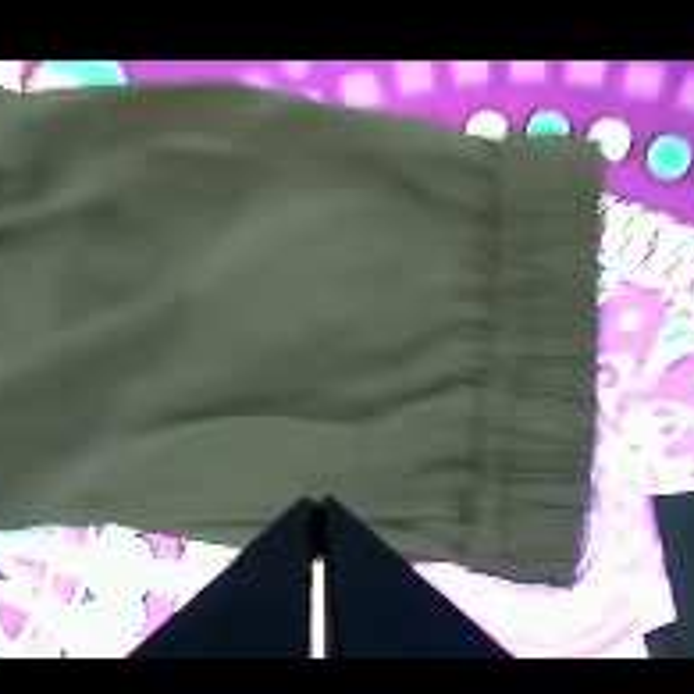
| the spot at column 428, row 571 z distance from camera | 16.9 in |
| distance between the spot at column 517, row 628 and the spot at column 23, row 336 | 12.2 in |
| depth to the spot at column 517, row 628 | 16.7 in |
